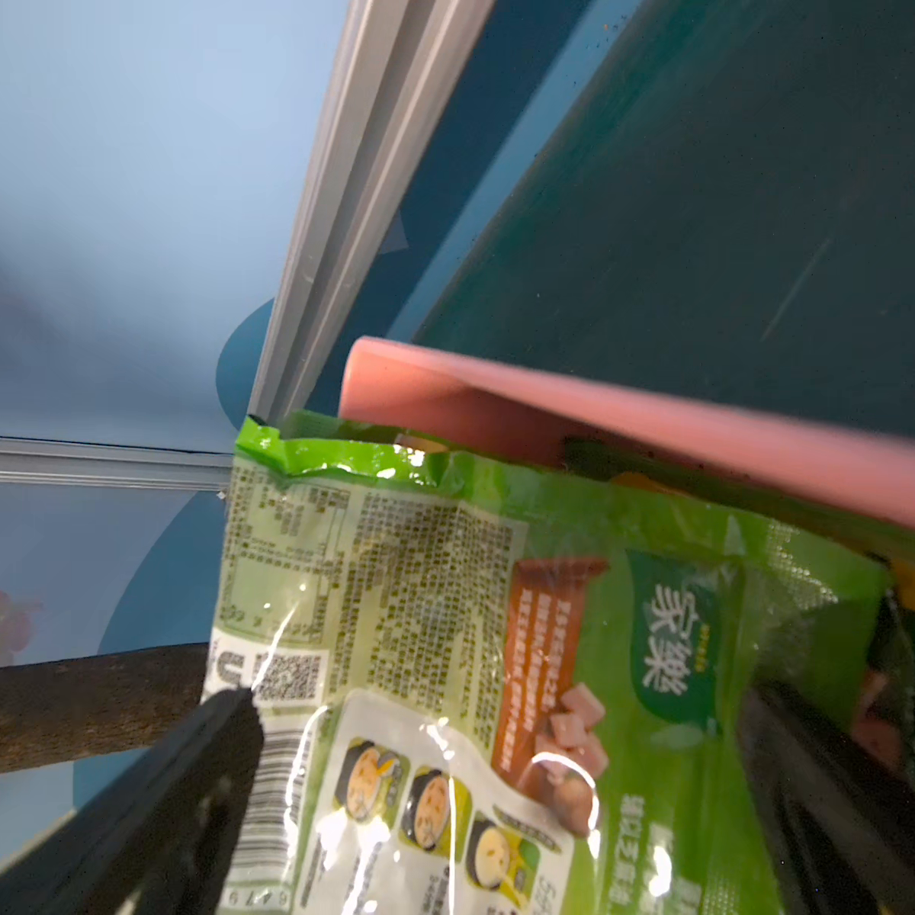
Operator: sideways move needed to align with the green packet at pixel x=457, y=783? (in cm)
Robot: left: 1.0 cm
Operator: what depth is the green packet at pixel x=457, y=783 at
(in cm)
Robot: 10.5 cm
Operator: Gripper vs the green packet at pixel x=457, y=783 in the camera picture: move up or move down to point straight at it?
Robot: down
